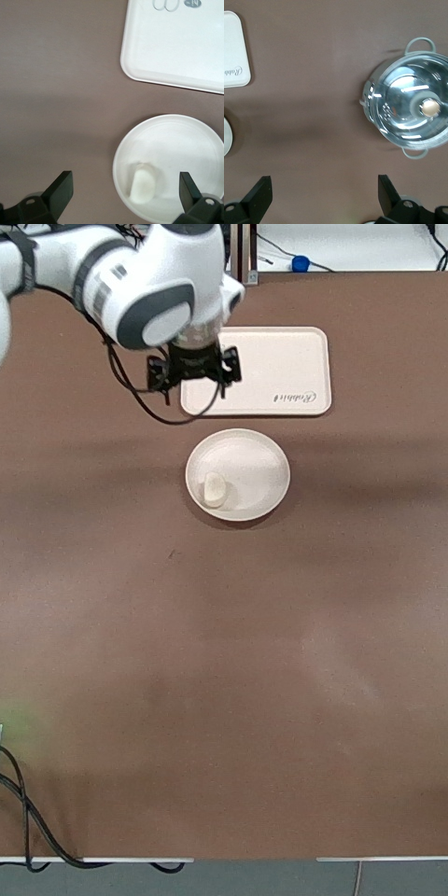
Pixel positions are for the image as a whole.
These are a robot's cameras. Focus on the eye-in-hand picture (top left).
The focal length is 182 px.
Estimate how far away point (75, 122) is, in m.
0.331
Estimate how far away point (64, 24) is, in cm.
31.0
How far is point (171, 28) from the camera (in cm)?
29.9
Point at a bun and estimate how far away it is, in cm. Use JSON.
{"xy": [142, 183], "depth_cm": 30.7}
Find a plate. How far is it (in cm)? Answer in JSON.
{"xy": [191, 149], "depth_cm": 32.1}
